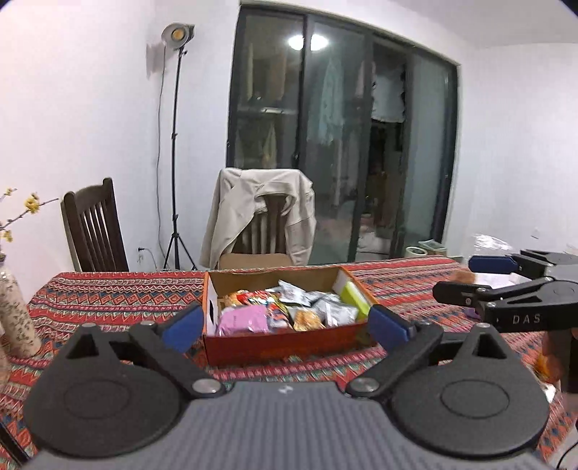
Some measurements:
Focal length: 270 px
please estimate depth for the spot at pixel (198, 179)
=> about 1.747 m
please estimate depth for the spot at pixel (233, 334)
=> about 0.417 m
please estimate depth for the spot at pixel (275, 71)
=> about 1.829 m
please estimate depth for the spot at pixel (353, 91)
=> about 2.062 m
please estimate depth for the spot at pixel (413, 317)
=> about 0.546 m
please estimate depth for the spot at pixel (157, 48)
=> about 1.294 m
